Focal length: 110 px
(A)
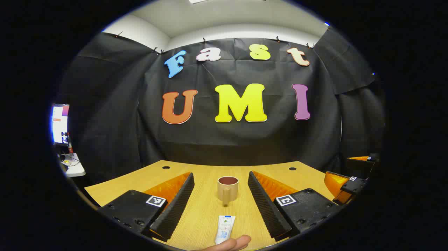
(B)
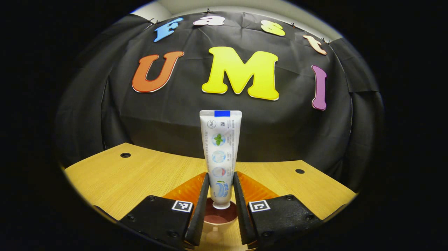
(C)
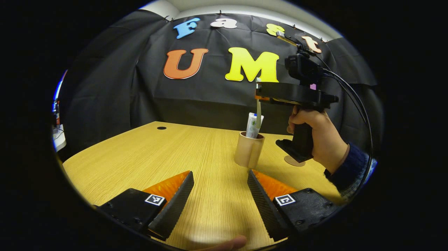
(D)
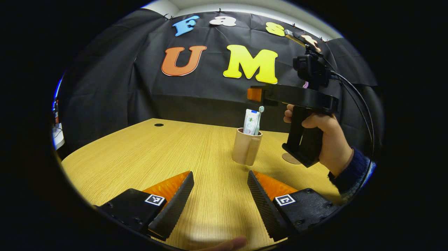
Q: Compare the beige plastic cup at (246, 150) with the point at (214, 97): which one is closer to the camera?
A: The beige plastic cup at (246, 150)
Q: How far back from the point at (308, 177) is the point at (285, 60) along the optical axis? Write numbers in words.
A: Twelve inches
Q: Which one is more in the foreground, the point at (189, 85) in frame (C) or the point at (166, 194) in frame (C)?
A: The point at (166, 194) in frame (C)
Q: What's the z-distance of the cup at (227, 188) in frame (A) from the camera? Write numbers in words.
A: Twelve inches
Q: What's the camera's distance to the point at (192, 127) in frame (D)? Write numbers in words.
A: Twenty-three inches
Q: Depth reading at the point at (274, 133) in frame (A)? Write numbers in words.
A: Twenty-seven inches
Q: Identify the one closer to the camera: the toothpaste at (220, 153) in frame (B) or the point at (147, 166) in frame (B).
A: The toothpaste at (220, 153) in frame (B)
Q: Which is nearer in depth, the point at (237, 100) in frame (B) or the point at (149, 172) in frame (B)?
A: The point at (149, 172) in frame (B)
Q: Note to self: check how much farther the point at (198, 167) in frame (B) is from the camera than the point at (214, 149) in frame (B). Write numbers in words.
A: Twelve inches
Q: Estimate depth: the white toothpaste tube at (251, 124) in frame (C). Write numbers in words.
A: Thirteen inches
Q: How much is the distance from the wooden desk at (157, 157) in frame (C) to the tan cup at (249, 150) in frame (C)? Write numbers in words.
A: Ten inches
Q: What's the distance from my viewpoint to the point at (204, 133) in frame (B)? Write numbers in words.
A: Four inches
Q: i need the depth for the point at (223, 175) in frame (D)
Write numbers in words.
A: Nine inches
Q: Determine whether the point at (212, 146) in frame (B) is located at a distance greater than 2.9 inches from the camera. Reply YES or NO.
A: YES
